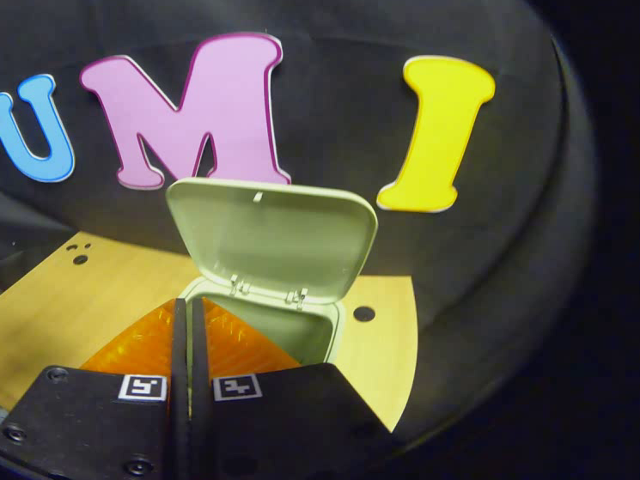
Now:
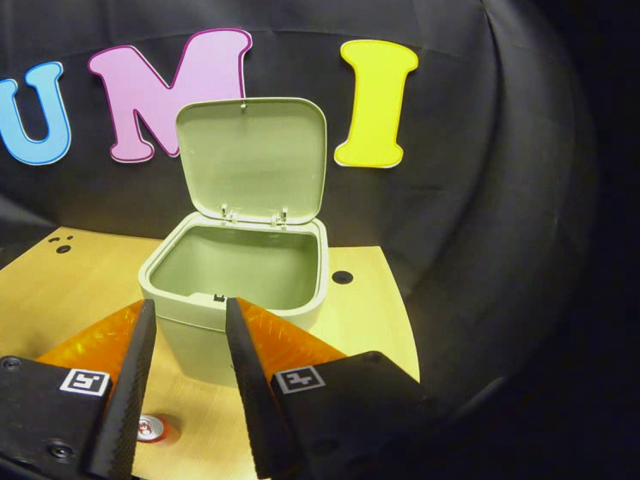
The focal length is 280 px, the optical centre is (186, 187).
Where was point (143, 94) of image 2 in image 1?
[147, 117]
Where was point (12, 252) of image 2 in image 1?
[32, 257]
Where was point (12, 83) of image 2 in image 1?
[7, 97]
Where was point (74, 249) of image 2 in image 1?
[91, 260]
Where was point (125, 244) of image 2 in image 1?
[142, 259]
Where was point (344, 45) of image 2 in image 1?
[407, 64]
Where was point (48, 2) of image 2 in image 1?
[31, 4]
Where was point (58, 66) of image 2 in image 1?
[50, 80]
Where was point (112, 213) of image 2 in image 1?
[128, 229]
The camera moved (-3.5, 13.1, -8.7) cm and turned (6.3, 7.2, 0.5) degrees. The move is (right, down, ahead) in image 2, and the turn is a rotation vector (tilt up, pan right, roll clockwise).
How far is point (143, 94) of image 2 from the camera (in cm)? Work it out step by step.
In image 1: (147, 117)
Lens distortion: too large to triangulate
Estimated depth ≈ 54.5 cm
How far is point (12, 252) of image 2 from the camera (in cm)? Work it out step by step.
In image 1: (32, 257)
Lens distortion: too large to triangulate
Estimated depth ≈ 96.7 cm
